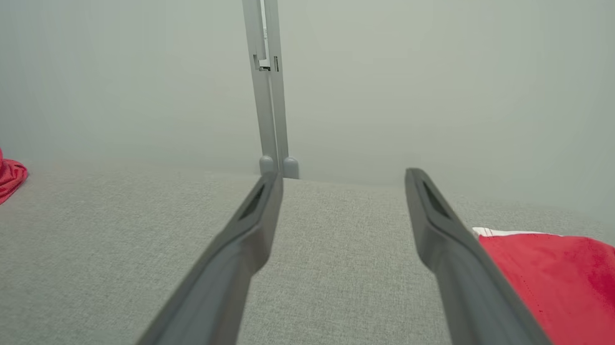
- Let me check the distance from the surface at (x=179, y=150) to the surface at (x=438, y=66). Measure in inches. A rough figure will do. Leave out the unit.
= 29
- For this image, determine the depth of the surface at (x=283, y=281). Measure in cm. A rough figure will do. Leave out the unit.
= 31
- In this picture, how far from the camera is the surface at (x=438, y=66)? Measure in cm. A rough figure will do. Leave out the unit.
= 64
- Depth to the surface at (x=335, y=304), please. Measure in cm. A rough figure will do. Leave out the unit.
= 28
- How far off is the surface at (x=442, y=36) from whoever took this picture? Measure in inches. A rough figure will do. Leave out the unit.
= 24
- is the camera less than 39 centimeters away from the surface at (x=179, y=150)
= No.
